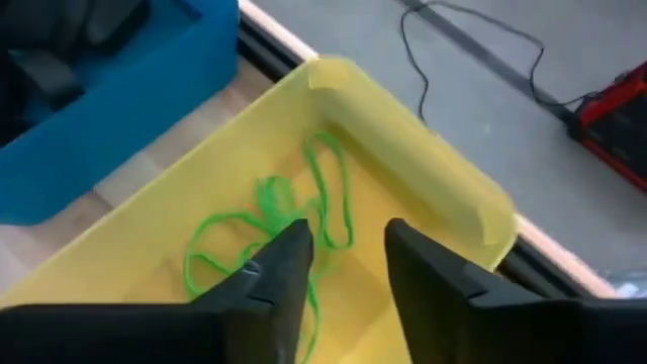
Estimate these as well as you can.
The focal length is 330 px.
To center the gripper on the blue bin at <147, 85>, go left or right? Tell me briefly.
Going by the photo, left.
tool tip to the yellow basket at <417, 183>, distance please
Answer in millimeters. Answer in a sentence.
That's about 91 millimetres.
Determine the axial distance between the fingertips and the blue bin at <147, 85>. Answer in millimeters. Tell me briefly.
78 millimetres along the approach axis.
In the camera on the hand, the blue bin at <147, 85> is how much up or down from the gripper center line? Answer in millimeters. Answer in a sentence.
Moving 42 millimetres up aligns it.
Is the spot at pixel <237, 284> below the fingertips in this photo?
Yes.
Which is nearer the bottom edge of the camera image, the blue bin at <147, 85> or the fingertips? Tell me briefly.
The fingertips are nearer the bottom of the camera image than the blue bin at <147, 85>.
